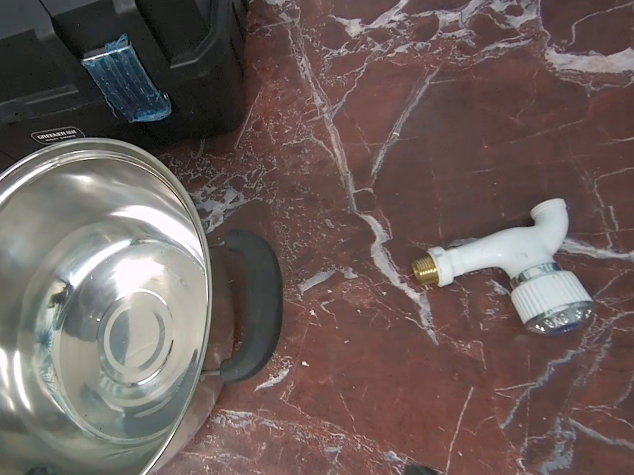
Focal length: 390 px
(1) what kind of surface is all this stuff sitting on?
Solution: it's a dark reddish-brown surface with white marble-like veins.
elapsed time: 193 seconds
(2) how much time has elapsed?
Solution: 193 seconds have elapsed.
(3) What's the depth to pixel <282, 166>? I need it in millimeters. No need to be exact. Number only.
Solution: 385
(4) Who's closer to the camera, pixel <12, 305> or the black-and-grey toolbox at <40, 34>?
Solution: black-and-grey toolbox at <40, 34>
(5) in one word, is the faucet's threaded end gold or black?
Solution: gold
(6) Would pixel <110, 57> be farther from the viewpoint than pixel <616, 233>? (Y/N)
Solution: N
(7) Guess how far the shiny steel pot at <64, 331> is from the lens. I need it in millimeters. No need to be exact. Number only.
Solution: 351
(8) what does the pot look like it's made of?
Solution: it looks like it's made of shiny stainless steel.
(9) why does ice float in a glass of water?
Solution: ice floats because it's less dense than liquid water.
